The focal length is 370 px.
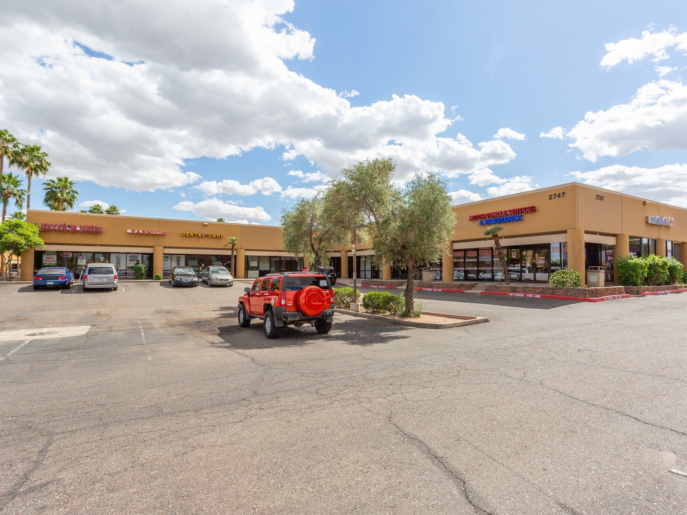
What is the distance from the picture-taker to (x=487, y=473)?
10.8 feet

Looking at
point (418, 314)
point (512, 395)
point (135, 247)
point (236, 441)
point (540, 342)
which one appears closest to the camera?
point (236, 441)

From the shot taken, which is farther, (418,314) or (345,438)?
(418,314)

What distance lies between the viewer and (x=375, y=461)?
139 inches

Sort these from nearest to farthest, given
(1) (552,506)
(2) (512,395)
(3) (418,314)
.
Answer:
(1) (552,506)
(2) (512,395)
(3) (418,314)

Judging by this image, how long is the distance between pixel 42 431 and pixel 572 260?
23.7m

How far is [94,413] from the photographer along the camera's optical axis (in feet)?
15.9

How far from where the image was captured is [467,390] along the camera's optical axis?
5599 mm

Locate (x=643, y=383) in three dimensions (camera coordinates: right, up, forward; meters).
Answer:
(4.70, -1.98, 5.84)

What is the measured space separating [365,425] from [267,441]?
1.13m

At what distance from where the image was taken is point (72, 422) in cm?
456

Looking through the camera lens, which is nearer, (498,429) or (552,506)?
(552,506)

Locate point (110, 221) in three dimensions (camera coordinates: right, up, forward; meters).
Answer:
(-21.12, 3.24, 34.16)

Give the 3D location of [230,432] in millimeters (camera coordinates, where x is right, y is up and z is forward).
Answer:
(-1259, -1961, 4204)

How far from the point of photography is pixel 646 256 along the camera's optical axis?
27.3 metres

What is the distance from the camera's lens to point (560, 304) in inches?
696

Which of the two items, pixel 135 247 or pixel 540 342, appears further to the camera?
pixel 135 247

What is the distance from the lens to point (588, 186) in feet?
72.0

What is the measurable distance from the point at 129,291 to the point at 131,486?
2484 centimetres

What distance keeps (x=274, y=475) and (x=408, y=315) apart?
11.3 m

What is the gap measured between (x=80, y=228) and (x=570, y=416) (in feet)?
127

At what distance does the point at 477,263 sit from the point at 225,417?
26936mm

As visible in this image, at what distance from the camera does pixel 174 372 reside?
6859mm
